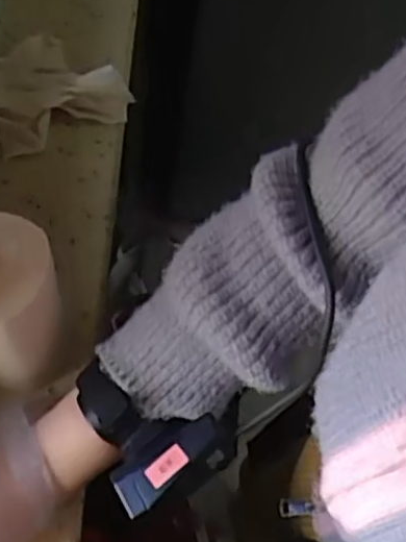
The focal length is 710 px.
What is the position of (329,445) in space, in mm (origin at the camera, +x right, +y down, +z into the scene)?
(59, 82, 346)

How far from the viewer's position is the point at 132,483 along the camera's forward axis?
1.327 ft

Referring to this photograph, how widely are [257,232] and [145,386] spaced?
107mm

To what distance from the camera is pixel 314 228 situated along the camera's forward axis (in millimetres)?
375

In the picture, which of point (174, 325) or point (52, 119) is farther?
point (52, 119)

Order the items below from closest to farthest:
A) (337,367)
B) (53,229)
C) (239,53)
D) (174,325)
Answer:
(337,367) < (174,325) < (53,229) < (239,53)

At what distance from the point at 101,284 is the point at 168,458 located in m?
0.171

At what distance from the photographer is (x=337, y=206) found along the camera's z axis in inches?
14.35

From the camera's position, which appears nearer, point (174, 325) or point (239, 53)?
point (174, 325)

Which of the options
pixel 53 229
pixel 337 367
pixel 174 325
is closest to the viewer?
pixel 337 367

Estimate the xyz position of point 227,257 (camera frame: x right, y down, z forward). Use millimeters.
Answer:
(13, -7, 393)

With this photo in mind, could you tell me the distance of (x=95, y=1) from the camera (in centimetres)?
64.0

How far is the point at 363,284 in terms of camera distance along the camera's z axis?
0.377 m

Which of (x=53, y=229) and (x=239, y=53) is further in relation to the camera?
(x=239, y=53)

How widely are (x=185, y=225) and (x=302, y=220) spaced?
3.128 feet

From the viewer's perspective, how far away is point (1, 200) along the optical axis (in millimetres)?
545

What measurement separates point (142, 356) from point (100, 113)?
0.244 meters

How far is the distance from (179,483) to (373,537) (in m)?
0.120

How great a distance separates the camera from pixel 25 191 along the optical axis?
54.7cm

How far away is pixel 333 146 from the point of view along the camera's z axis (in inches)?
14.08

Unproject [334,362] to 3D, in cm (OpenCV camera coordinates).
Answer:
(6.4, 4.5, 36.2)

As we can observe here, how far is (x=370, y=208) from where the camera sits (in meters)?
0.349

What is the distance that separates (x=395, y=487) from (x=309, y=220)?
0.139 meters
